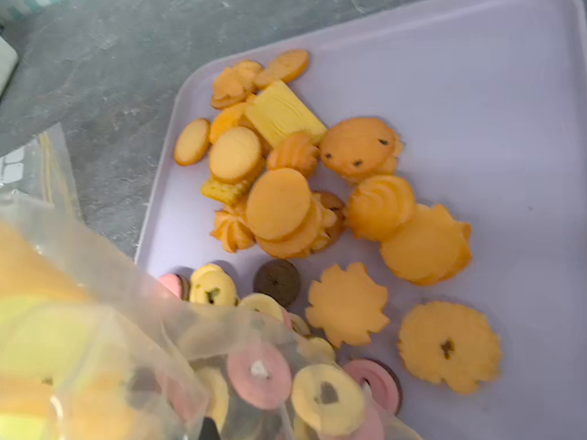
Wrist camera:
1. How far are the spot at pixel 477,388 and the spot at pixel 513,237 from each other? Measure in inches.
Roughly 2.9 inches.
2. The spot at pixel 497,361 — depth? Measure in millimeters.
Roughly 212 millimeters.
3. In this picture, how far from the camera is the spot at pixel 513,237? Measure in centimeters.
Roughly 23.7 centimeters.
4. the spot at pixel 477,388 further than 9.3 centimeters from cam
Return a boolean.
True
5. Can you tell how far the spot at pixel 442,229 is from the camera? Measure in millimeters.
Roughly 230 millimeters.
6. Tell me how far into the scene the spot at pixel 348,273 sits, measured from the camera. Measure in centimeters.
Roughly 24.0 centimeters.
